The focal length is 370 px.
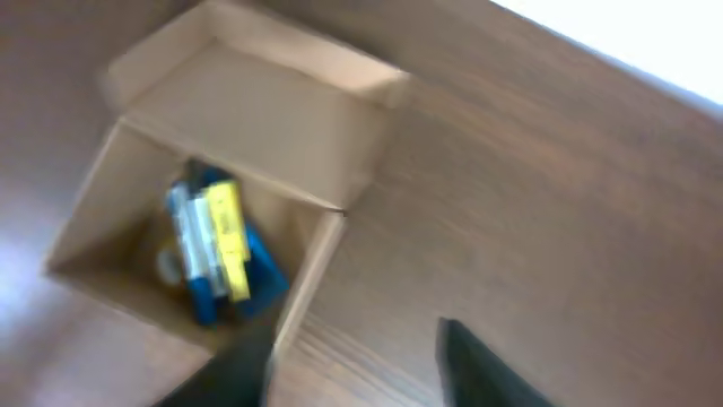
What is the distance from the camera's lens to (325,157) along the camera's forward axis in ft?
0.981

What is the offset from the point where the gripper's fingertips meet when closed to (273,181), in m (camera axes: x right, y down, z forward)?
(-0.063, -0.050, 0.182)

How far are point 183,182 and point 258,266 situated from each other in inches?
4.37

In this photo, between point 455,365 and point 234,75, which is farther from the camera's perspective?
point 234,75

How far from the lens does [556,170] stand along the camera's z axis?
0.382m

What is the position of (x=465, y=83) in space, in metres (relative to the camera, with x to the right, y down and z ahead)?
(0.116, -0.128, 0.394)

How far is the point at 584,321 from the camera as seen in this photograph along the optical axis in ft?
1.192

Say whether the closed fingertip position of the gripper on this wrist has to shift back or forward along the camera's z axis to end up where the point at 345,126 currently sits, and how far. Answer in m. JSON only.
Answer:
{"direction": "forward", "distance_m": 0.229}

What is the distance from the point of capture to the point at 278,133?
0.302m

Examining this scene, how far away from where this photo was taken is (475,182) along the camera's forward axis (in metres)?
0.381

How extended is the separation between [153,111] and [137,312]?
6.15 inches

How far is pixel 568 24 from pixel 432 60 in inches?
5.73

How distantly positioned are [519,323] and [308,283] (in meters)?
0.226

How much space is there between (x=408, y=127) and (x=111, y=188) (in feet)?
0.926

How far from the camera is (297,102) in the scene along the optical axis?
32.9 cm

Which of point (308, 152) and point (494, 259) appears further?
point (494, 259)

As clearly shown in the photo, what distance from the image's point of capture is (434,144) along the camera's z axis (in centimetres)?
38.6

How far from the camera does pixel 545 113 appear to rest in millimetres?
389

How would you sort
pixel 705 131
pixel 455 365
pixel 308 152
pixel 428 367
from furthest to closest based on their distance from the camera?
1. pixel 705 131
2. pixel 428 367
3. pixel 308 152
4. pixel 455 365

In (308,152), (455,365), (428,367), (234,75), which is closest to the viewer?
(455,365)

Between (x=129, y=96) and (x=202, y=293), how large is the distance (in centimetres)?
17.5

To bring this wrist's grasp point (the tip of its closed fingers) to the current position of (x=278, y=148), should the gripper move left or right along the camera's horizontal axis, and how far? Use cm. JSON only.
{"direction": "left", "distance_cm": 6.4}

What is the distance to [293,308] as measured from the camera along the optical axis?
266 millimetres

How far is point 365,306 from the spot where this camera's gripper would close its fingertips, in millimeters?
280

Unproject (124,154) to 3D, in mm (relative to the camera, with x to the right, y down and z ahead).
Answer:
(-195, -40, 304)

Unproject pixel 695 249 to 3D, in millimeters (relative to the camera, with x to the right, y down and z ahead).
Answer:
(345, 48, 372)

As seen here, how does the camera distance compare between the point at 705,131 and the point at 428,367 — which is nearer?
the point at 428,367
